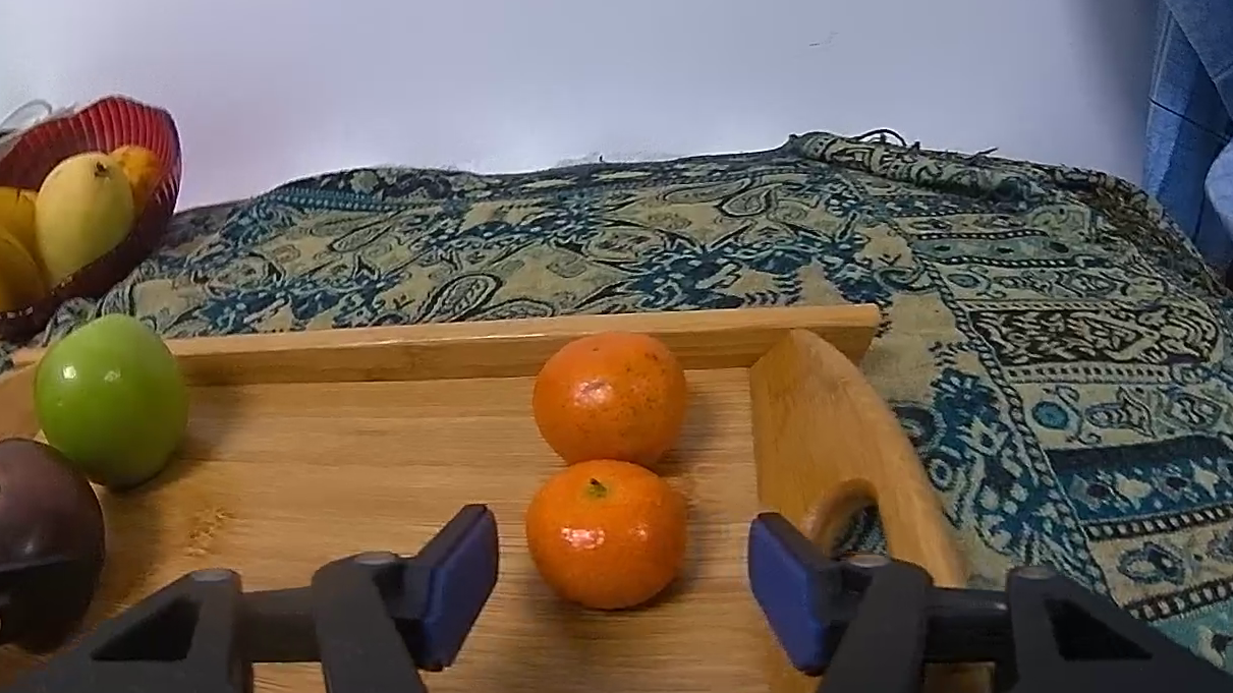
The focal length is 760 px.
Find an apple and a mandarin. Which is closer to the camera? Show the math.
Apple: pixel (111, 391), depth ≈ 20.7 cm
Mandarin: pixel (603, 524), depth ≈ 16.4 cm
Comparison: 16.4 < 20.7
Closer to the camera: mandarin
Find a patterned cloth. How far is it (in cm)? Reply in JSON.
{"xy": [1123, 422], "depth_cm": 22.1}
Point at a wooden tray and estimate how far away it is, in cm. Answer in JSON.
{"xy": [326, 446], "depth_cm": 23.8}
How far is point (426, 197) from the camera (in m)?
0.48
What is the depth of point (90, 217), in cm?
38.8
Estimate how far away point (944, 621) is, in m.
0.09
